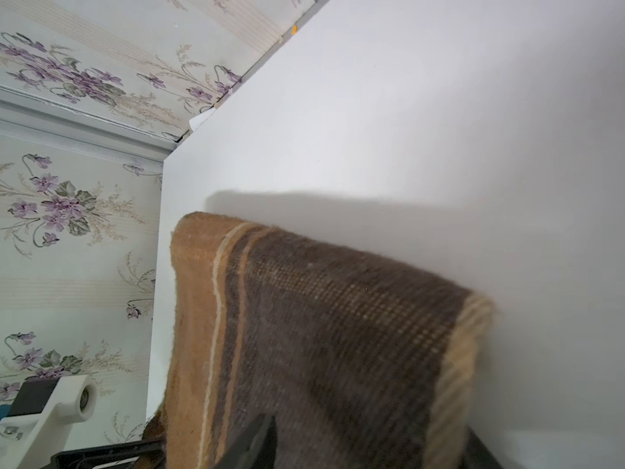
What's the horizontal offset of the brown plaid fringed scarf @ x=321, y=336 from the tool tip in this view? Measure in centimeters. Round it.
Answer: left by 1cm
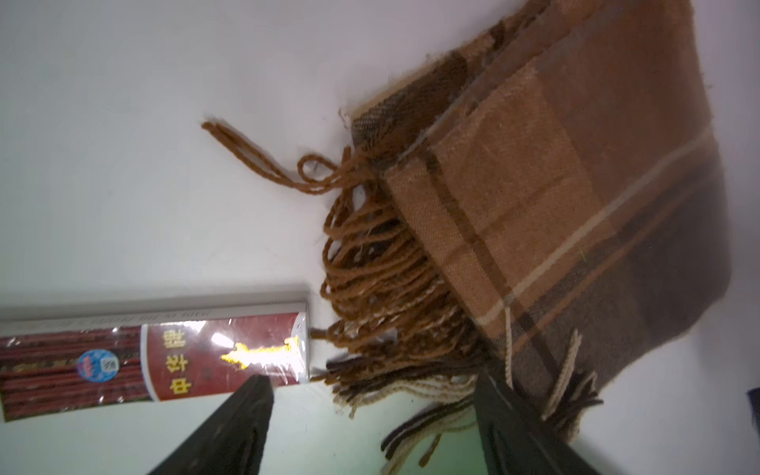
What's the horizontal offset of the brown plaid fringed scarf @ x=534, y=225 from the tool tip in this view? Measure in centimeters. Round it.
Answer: right by 10cm
